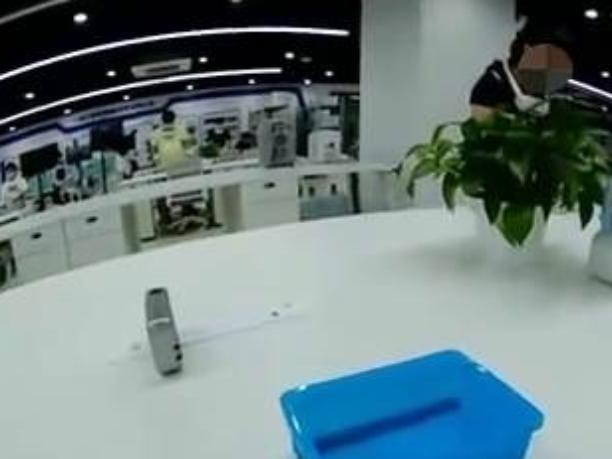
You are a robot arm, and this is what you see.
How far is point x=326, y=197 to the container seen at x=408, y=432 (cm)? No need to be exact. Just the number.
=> 407
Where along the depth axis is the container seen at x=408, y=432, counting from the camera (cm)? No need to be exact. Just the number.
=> 31
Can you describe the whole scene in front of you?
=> I'm looking across a white tabletop with an open blue bin at the near edge, a small grey object standing upright and a green potted plant on the right. Someone in dark clothing is behind the plant, next to a pale pillar. Further back is a room with white cabinets, cluttered work surfaces, a person in yellow and bright strip lights on a dark ceiling.
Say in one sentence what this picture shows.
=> A white table holds a blue bin, a small grey object standing upright and a leafy green plant, with a busy workspace behind it.
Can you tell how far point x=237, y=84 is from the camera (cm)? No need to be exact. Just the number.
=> 558
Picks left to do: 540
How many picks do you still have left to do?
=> I have 540 picks left to do.
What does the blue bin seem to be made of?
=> It seems to be made of plastic.
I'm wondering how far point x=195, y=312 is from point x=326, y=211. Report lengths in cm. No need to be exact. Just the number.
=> 369
